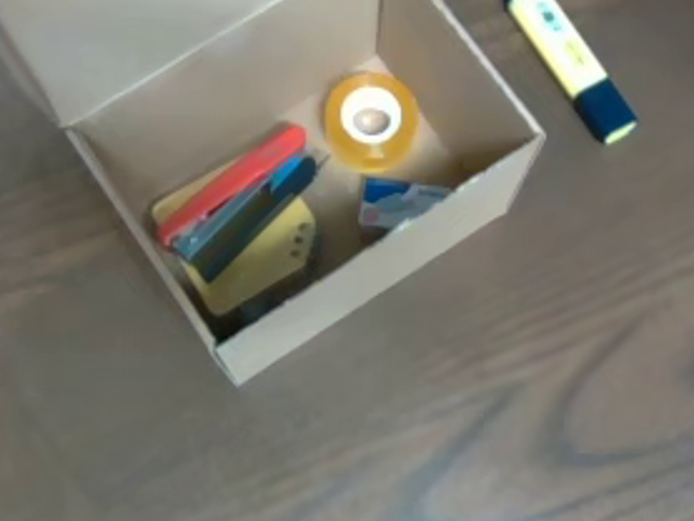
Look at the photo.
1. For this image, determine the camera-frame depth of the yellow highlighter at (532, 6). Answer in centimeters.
49.8cm
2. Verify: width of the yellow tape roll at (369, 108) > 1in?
Yes
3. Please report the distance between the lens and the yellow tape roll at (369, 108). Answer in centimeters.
48.9cm
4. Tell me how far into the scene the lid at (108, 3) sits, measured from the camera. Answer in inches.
16.1in
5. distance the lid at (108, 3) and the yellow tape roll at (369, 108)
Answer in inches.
6.3in
